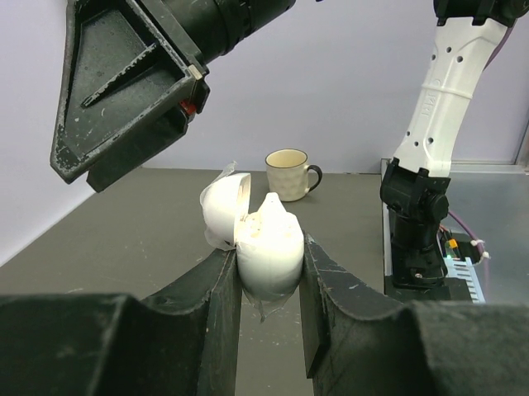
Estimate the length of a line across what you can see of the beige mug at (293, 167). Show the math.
Actual size ≈ 11.2 cm
Endpoints: (290, 149), (298, 199)
Size in the image = √((298 − 290)² + (199 − 149)²) = 51 px
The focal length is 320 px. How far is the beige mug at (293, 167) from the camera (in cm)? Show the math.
Depth = focal length × actual size / size in the image = 320 × 11.2 / 51 = 70.3 cm
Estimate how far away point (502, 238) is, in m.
0.54
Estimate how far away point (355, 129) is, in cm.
78.3
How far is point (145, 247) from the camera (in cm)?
62.0
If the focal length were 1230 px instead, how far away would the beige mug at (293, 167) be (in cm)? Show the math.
Depth = focal length × actual size / size in the image = 1230 × 11.2 / 51 = 270.1 cm
